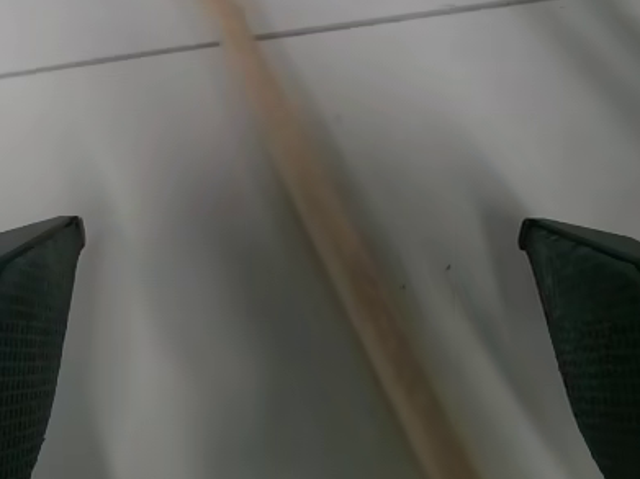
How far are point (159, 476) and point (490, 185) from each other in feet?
0.260

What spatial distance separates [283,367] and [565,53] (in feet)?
0.316

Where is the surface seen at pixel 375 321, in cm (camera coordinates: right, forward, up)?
(0.9, 11.4, -1.4)

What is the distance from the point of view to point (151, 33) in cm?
13.8

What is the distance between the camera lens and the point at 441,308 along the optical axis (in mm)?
115

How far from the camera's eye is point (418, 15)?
0.484ft

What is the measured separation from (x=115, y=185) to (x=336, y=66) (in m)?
0.053

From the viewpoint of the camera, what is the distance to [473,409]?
10.8cm

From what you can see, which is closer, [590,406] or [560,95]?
[590,406]

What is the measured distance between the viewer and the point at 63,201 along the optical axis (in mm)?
117

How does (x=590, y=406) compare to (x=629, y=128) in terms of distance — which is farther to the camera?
(x=629, y=128)

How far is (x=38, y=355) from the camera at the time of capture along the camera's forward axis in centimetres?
8.0

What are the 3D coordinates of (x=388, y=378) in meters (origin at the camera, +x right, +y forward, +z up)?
(0.011, 0.110, -0.023)

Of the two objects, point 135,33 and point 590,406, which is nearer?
point 590,406

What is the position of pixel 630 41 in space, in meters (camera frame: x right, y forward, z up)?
(0.071, 0.153, 0.046)

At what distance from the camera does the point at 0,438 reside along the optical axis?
6.7 centimetres

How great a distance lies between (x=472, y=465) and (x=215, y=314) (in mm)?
47

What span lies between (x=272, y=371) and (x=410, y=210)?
0.131 feet

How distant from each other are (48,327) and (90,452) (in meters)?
0.025

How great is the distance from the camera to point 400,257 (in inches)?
4.68

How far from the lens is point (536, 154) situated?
13.3 centimetres
